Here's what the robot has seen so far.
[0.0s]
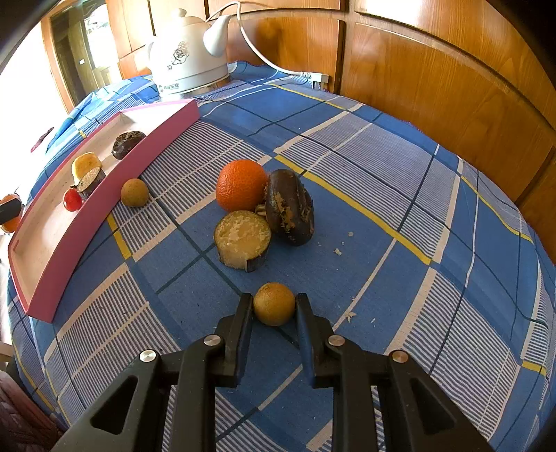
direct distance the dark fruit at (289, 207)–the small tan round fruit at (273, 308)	54 mm
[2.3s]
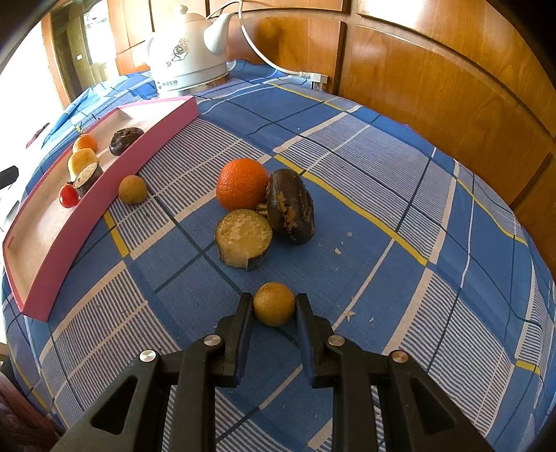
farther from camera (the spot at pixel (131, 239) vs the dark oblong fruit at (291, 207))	the spot at pixel (131, 239)
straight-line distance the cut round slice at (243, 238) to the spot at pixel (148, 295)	76 mm
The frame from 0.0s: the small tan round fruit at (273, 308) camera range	106 mm
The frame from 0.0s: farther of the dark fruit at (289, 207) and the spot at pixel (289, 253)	the spot at pixel (289, 253)
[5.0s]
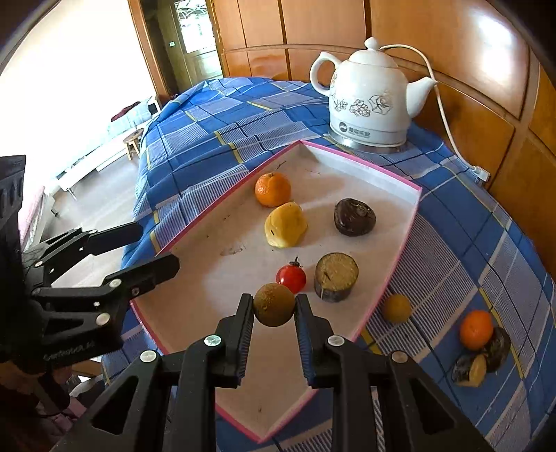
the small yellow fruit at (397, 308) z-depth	150 mm
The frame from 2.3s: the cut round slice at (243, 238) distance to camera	121 mm
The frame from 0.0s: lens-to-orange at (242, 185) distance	133 mm
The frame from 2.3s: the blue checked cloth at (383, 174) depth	185 mm
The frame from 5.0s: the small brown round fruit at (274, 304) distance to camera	106 mm
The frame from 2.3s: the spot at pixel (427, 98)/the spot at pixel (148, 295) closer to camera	the spot at pixel (148, 295)
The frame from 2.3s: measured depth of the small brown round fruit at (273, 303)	106 mm
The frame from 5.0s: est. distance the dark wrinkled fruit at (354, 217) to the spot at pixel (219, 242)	144 mm
